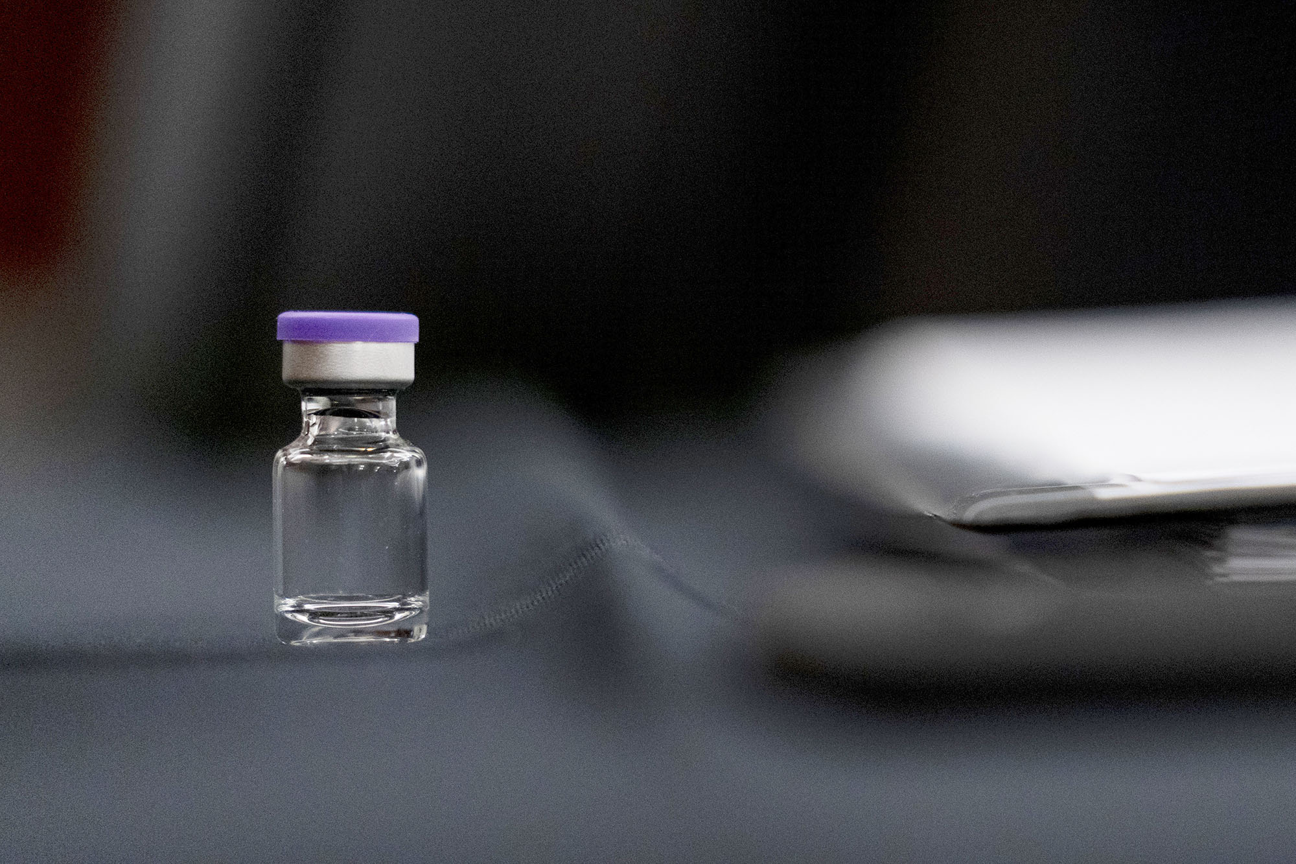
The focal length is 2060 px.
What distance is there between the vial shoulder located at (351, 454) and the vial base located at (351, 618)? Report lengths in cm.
1.8 centimetres
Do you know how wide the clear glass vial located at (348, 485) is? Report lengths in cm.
1.6 centimetres
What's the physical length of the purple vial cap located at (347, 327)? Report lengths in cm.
1.4 centimetres
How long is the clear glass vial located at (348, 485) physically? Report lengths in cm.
3.6 centimetres
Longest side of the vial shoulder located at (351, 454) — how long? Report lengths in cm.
1.6 centimetres
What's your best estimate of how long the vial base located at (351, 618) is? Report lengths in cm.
1.6 centimetres
